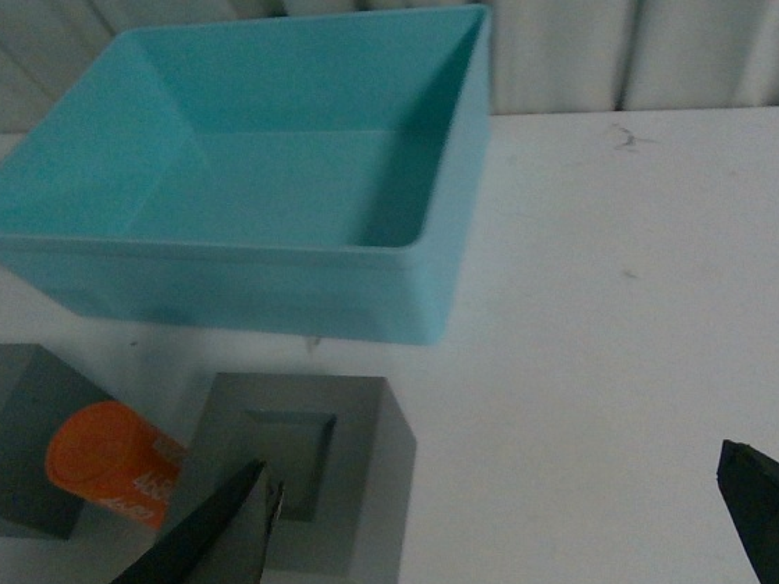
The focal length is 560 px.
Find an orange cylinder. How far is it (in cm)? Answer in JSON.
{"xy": [110, 458], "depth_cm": 25.9}
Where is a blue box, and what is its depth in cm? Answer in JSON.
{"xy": [270, 174], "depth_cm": 48.6}
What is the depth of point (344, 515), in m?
0.229
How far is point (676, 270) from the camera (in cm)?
37.1
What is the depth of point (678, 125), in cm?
44.5
